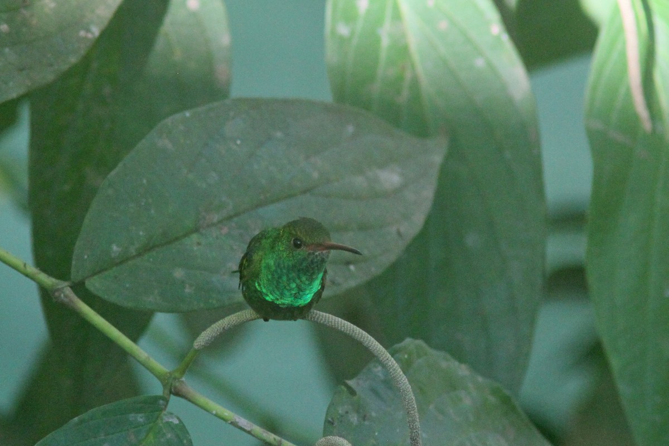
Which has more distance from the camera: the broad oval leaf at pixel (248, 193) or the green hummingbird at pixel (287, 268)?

broad oval leaf

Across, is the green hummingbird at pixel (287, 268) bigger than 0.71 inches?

Yes

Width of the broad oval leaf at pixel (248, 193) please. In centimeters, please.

8.0

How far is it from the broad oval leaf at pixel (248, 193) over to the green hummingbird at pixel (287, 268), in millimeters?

74

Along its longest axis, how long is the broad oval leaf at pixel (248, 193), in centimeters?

15.5

